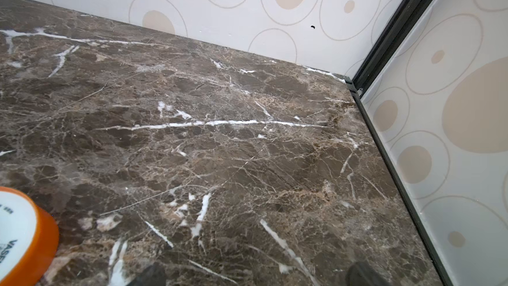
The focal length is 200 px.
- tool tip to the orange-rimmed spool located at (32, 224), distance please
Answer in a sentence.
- Measured at the fingertips, my distance to the orange-rimmed spool located at (32, 224) is 0.144 meters.
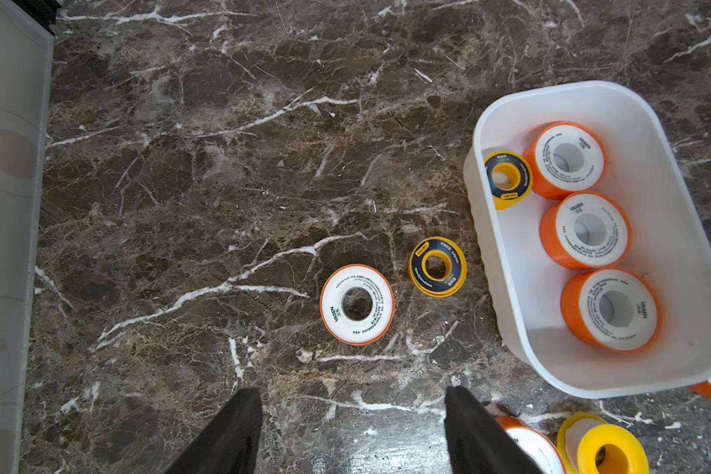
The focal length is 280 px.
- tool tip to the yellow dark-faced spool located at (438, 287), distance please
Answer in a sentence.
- Measured at the fingertips, my distance to the yellow dark-faced spool located at (438, 287) is 0.200 meters.
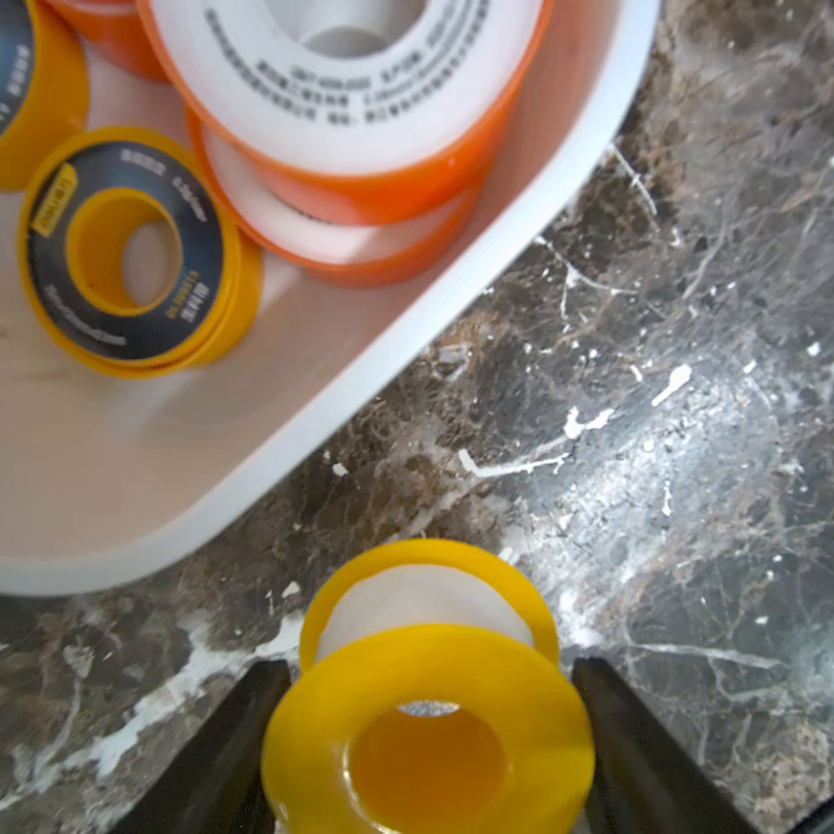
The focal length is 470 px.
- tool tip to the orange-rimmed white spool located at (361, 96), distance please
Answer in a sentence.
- Measured at the fingertips, my distance to the orange-rimmed white spool located at (361, 96) is 0.104 meters.
